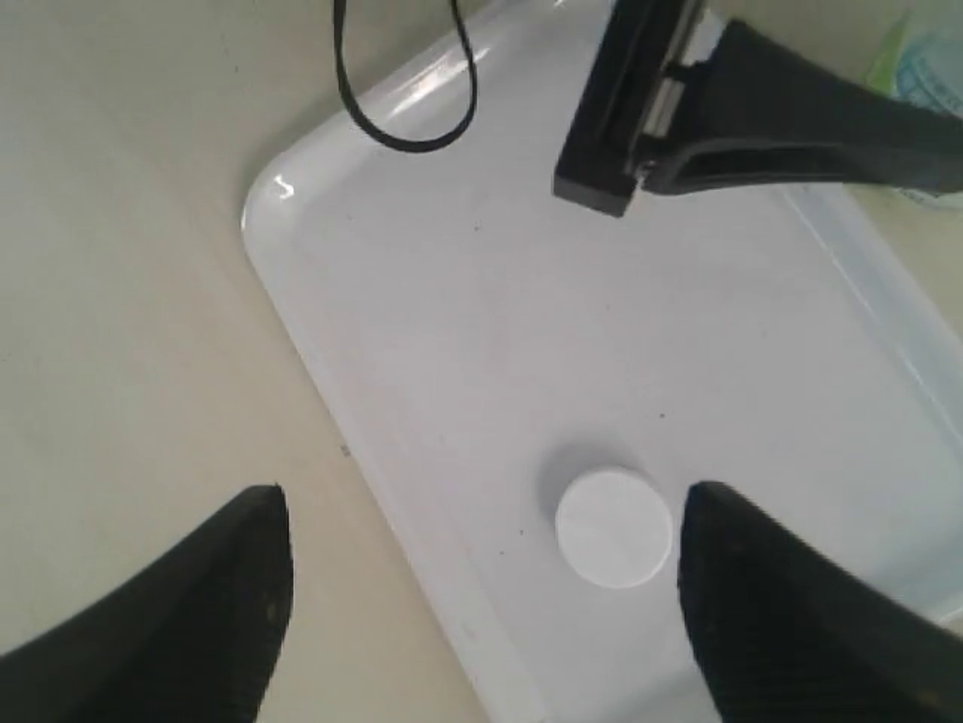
With the gripper as reference, the white tray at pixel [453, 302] sits to the left.
The white bottle cap is at a depth of 27cm.
The lateral move that lines the hand up with the white bottle cap is 5cm right.
The forward distance from the fingertips along the approach axis to the white tray is 19cm.
